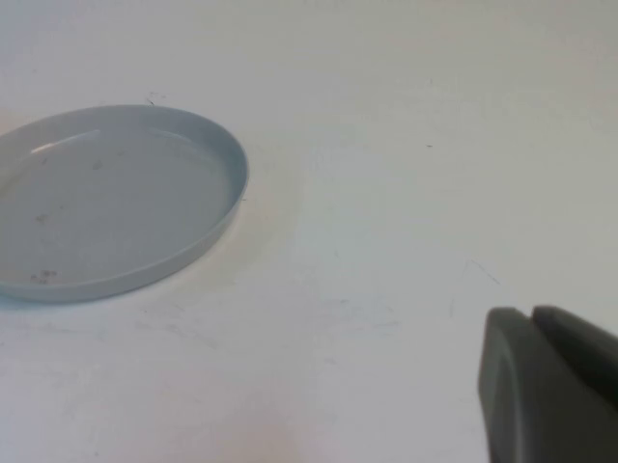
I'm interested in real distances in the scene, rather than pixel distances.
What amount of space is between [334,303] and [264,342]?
4.5cm

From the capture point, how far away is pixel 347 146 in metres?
0.426

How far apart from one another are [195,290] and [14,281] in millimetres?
98

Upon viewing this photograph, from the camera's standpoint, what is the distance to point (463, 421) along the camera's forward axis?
25.9cm

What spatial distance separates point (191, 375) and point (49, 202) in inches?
6.54

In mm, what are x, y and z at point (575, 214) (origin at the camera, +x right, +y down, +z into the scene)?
(172, -15, 366)

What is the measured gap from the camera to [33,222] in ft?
1.160

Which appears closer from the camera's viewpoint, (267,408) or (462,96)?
(267,408)

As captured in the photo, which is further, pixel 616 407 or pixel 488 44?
pixel 488 44

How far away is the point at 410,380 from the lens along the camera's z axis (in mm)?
274

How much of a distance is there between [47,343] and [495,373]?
0.241 meters

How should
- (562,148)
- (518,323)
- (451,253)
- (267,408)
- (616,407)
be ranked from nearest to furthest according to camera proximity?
(616,407), (518,323), (267,408), (451,253), (562,148)

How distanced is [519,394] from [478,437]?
18.4 cm

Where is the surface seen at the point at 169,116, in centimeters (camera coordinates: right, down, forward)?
(-9.6, -8.9, 42.6)

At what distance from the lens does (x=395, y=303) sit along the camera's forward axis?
310 mm

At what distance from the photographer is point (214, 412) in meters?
0.261

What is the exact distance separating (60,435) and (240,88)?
1.055ft

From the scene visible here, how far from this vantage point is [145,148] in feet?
1.363

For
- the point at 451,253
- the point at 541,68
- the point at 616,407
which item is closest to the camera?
the point at 616,407

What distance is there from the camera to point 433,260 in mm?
335

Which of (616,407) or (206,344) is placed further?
(206,344)

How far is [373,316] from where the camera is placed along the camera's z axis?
303 millimetres

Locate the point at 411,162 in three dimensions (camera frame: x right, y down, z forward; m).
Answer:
(0.078, -0.053, 0.410)
